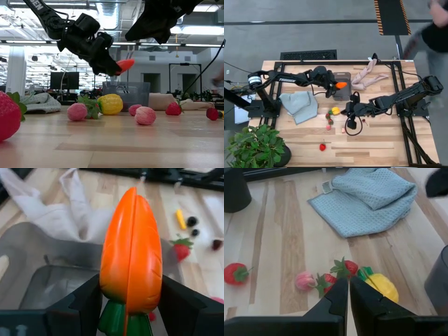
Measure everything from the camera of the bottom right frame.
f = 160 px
The yellow lemon @ (x=382, y=287) has a depth from the camera of 22 cm.
The strawberry @ (x=346, y=268) has a depth from the camera of 26 cm.
Point (x=237, y=244) has a depth from the camera of 34 cm.
